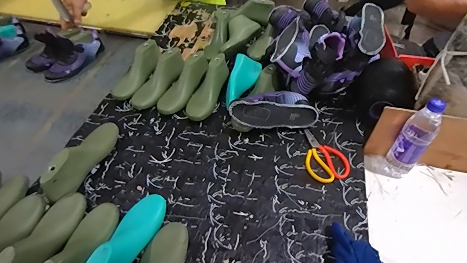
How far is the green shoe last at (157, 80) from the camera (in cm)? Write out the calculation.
Edges: (179, 49), (138, 110)
True size ≈ 22.8 cm
Size in the image = sqrt((179 - 138)^2 + (110 - 49)^2) = 73 px
Focal length ≈ 290 px
Depth = focal length * true size / size in the image = 290 * 22.8 / 73 = 90.6 cm
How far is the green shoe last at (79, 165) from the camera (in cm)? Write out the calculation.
Edges: (114, 123), (47, 198)
True size ≈ 24.9 cm
Size in the image = sqrt((114 - 47)^2 + (198 - 123)^2) = 101 px
Depth = focal length * true size / size in the image = 290 * 24.9 / 101 = 71.5 cm
